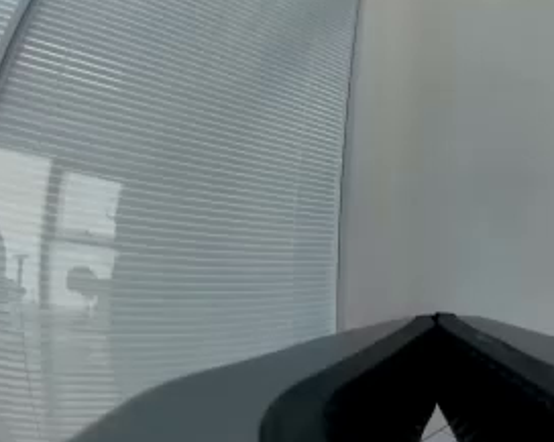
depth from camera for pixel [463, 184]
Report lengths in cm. 89.4 cm.
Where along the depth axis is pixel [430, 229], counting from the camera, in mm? Its depth is about 1021 mm.
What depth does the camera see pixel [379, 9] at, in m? It's roughly 1.125 m from the lens.
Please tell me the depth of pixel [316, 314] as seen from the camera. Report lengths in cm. 103.3 cm.
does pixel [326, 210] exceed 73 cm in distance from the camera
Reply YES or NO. YES.
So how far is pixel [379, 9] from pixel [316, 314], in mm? Approximately 1278 mm.
